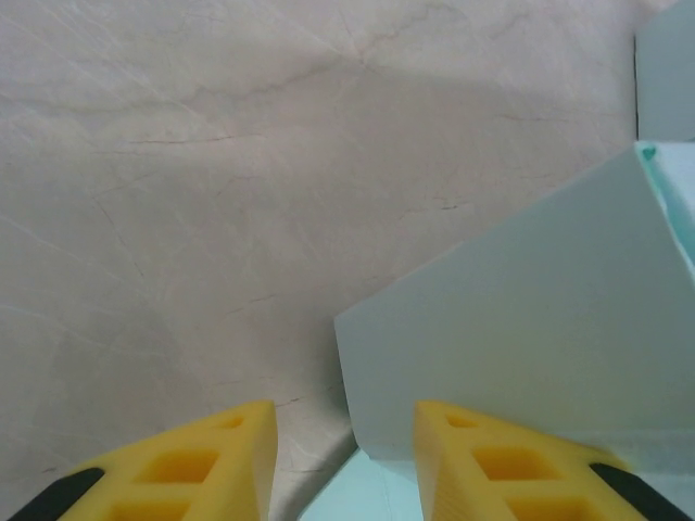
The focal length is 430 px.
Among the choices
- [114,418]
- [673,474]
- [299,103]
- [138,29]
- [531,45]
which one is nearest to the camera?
[673,474]

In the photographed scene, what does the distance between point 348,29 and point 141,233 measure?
0.392 ft

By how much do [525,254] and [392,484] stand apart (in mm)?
103

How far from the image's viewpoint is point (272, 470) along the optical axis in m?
0.089

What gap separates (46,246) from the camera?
4.58 inches

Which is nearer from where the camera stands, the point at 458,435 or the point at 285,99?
the point at 458,435

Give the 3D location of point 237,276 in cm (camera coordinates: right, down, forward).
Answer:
(-3.4, 0.5, 13.8)

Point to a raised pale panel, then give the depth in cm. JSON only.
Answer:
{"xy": [510, 315], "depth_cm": 7.9}

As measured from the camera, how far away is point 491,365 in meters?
0.083

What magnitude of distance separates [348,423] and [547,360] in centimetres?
8.9

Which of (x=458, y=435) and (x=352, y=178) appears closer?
(x=458, y=435)

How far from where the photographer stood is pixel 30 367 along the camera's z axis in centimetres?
11.0

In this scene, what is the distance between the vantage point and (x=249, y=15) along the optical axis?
0.158 metres

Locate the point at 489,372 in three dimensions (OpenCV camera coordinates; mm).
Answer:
(29, 22, 83)

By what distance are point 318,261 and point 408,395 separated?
0.062 metres

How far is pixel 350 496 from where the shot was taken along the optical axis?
0.456 ft

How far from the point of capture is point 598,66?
10.19 inches

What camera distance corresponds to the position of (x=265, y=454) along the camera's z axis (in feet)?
0.270
